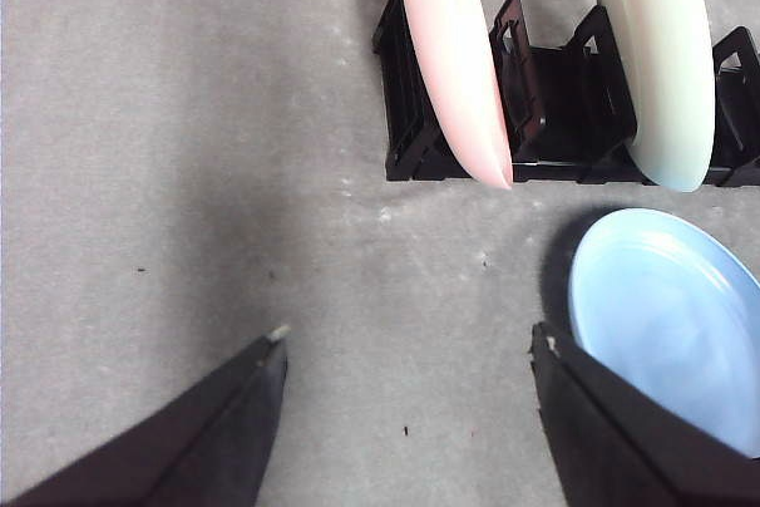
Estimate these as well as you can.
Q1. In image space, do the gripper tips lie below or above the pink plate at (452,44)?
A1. below

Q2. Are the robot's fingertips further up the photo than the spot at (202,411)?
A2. yes

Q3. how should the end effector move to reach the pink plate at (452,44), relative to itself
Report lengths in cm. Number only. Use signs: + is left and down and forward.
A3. -2.0, -4.7, 19.3

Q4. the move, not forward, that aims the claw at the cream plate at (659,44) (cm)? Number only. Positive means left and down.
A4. -13.6, -4.4

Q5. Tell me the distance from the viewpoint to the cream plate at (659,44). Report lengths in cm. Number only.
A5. 31.6

